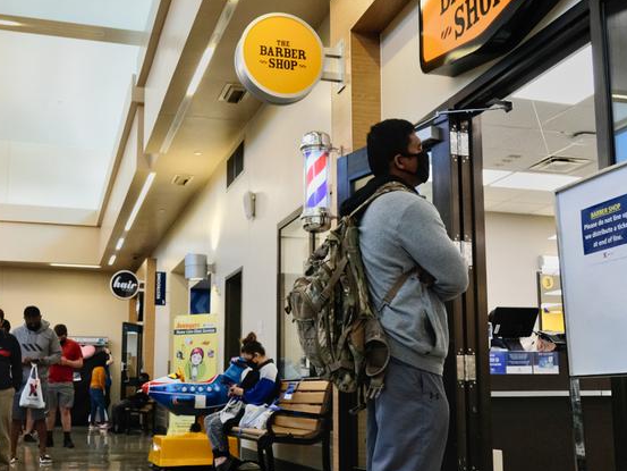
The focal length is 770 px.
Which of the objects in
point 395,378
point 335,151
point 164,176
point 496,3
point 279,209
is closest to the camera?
point 395,378

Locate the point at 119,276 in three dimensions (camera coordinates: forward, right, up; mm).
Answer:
(16854, -4302, -907)

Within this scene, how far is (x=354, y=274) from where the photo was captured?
243cm

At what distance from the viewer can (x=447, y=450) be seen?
3.89m

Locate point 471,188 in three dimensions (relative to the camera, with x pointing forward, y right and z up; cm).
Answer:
(422, 85, 25)

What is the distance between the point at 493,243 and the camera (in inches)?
471

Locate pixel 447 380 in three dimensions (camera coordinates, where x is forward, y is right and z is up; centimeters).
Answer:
(397, 69, -75)

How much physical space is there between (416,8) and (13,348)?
4.20m

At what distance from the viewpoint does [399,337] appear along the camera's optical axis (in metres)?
2.32

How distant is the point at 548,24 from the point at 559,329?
8522mm

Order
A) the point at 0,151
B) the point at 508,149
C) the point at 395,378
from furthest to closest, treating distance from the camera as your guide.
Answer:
the point at 0,151, the point at 508,149, the point at 395,378

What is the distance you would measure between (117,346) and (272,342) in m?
12.7

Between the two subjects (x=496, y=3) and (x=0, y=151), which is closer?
(x=496, y=3)

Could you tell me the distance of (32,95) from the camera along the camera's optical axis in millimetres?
13382

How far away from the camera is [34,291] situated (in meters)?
18.8

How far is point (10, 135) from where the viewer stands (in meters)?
16.0

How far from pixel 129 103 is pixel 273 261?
4.40m

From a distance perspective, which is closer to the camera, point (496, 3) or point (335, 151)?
point (496, 3)

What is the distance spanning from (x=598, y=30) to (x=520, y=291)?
9.33 meters

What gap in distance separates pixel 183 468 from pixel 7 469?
152 centimetres

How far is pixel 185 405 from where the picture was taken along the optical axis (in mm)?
6996

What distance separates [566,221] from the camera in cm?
276

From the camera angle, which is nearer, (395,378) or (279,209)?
(395,378)
